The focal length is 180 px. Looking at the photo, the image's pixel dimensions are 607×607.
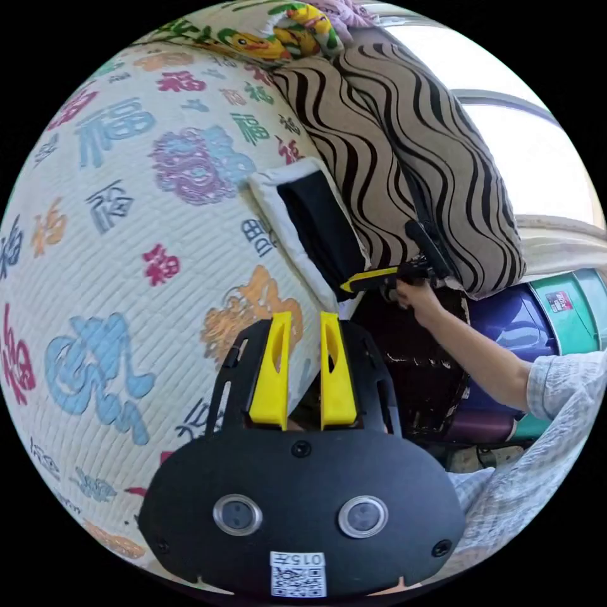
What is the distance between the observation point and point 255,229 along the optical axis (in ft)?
0.827

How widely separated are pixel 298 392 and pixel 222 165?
15.91 inches

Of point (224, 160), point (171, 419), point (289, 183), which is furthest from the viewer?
point (289, 183)

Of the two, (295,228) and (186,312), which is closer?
(186,312)

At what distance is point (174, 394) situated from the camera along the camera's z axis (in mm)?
152

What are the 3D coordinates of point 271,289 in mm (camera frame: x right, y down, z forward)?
(-52, -32, 270)

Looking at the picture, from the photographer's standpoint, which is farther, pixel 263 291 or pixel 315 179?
pixel 315 179

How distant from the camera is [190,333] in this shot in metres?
0.176

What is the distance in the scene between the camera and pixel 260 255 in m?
0.257

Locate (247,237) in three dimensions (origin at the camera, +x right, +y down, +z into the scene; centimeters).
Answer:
(-8.5, -10.6, 24.1)

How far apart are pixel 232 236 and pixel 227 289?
76 mm

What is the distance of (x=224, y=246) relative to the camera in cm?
21.4

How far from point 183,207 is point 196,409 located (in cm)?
24.6

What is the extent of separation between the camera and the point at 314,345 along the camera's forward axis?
1.114 ft

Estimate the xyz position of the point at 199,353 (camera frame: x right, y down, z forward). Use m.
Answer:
(-0.123, 0.051, 0.182)

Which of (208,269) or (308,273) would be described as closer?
(208,269)

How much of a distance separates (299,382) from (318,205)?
36.2 cm

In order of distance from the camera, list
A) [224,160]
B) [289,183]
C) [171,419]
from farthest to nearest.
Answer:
[289,183] → [224,160] → [171,419]

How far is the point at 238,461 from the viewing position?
41mm

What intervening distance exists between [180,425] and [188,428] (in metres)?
0.011

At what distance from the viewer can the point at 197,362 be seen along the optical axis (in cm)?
17.9

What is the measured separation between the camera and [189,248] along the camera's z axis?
176 mm

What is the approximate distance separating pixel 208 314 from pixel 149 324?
0.070 meters
